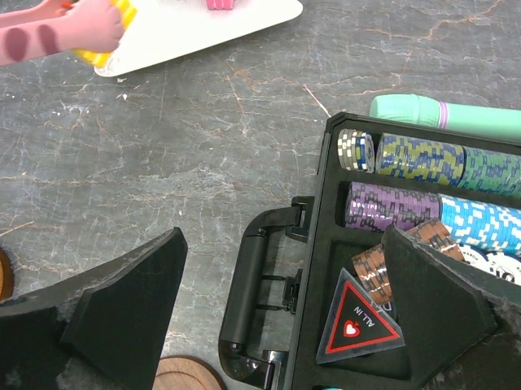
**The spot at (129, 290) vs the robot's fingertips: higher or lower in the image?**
lower

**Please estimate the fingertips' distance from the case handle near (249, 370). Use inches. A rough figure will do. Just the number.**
6

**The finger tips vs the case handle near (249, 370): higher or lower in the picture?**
higher

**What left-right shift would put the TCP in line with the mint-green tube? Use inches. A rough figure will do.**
right by 9

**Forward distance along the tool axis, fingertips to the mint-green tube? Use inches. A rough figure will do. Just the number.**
7

